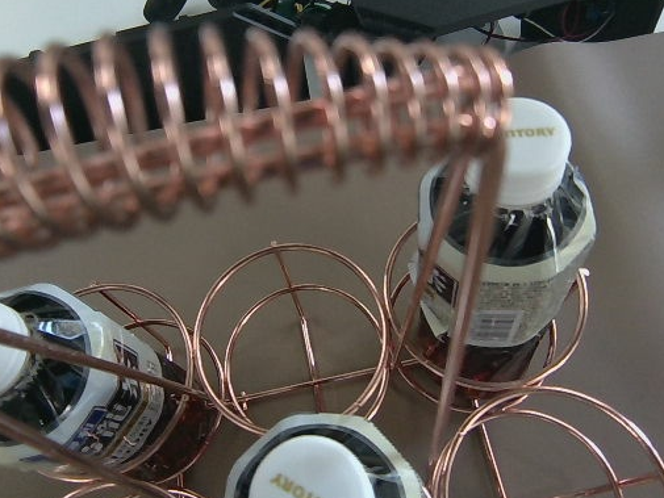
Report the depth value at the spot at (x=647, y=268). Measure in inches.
approx. 15.2 in
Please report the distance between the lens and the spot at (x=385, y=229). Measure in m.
approx. 0.410 m
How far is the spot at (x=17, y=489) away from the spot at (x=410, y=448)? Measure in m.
approx. 0.231 m
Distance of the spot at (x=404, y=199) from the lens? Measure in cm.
approx. 41.8 cm
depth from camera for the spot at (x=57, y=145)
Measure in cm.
approx. 9.2 cm
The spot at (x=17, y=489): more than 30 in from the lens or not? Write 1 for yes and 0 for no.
0
